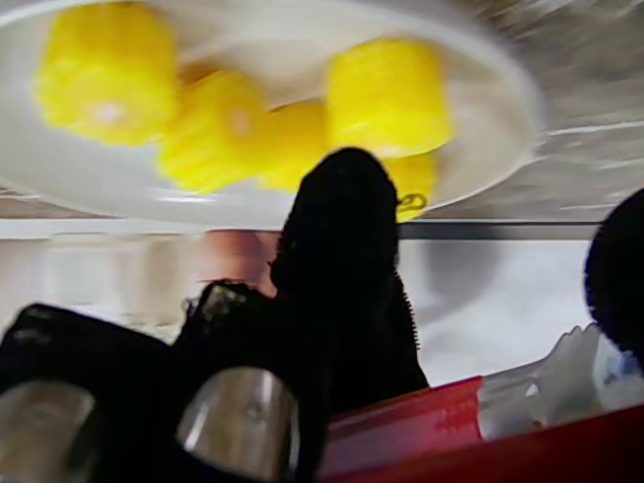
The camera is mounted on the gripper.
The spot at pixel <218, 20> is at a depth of 187 mm.
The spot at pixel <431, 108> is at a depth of 207 mm.
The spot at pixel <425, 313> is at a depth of 594 mm.
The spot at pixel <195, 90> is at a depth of 217 mm.
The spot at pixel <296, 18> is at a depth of 189 mm.
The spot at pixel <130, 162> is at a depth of 300 mm.
